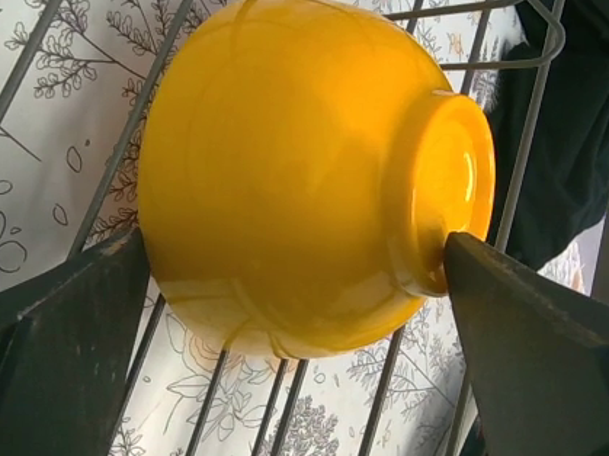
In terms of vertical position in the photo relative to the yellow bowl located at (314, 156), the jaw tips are further down.
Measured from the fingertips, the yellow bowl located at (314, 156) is 37mm away.
